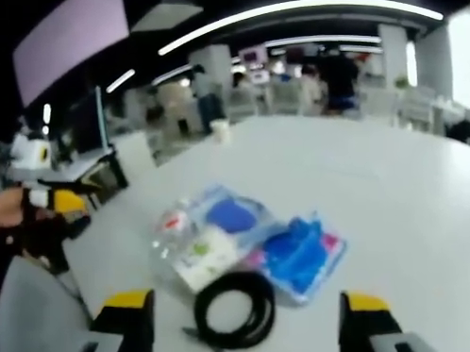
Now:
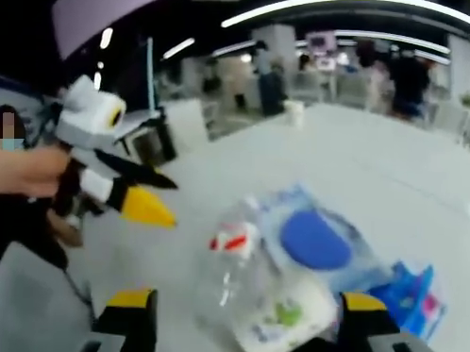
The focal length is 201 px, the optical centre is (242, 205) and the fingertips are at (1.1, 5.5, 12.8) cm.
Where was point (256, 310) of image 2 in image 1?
[183, 251]
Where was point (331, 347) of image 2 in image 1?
[245, 276]
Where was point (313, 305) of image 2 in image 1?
[218, 242]
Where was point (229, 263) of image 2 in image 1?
[168, 235]
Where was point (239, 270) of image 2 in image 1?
[175, 237]
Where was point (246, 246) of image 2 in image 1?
[179, 224]
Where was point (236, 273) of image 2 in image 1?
[173, 239]
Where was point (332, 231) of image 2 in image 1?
[244, 209]
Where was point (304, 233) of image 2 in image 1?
[223, 214]
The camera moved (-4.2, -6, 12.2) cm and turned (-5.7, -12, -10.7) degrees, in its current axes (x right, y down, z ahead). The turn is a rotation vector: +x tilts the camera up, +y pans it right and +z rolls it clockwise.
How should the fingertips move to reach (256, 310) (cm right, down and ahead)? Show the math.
In image 1: (183, 251)
Lens distortion: too large to triangulate
Depth by eye ≈ 14.7 cm
Right of the camera ≈ 1.1 cm
Down from the camera ≈ 8.5 cm
From the fingertips = (right, down, depth) - fingertips = (1.1, 8.5, 14.7) - (1.1, 5.5, 12.8) = (0.0, 3.0, 1.9) cm
Between the fingers? no
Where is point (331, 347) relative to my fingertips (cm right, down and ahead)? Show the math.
In image 1: (245, 276)
Lens distortion: too large to triangulate
Depth by eye ≈ 14.0 cm
Right of the camera ≈ 8.4 cm
Down from the camera ≈ 13.5 cm
From the fingertips = (right, down, depth) - fingertips = (8.4, 13.5, 14.0) - (1.1, 5.5, 12.8) = (7.3, 8.0, 1.2) cm
Between the fingers? no
